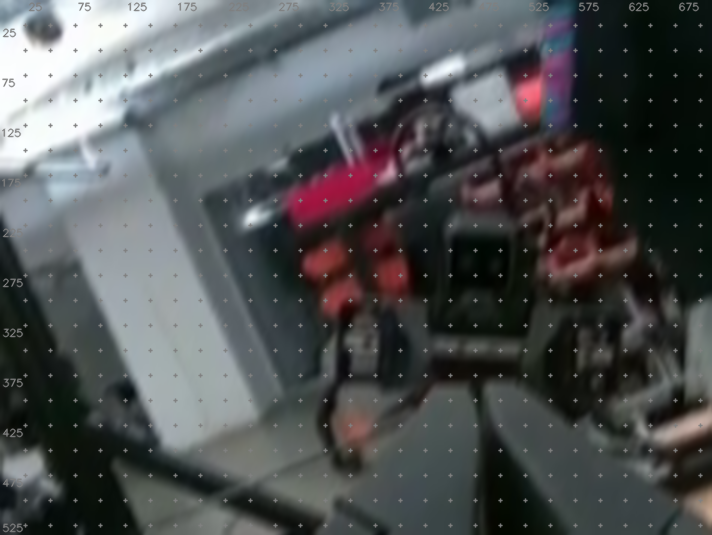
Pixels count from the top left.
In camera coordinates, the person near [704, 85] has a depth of 1.4 m.
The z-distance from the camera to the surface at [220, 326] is 5.6 m.
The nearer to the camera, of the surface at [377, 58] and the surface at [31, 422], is the surface at [31, 422].
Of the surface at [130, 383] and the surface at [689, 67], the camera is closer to the surface at [689, 67].
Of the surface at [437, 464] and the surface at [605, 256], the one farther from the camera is the surface at [605, 256].
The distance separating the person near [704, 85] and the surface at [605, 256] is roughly 1.0 m.
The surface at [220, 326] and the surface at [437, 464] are 5.6 m apart.
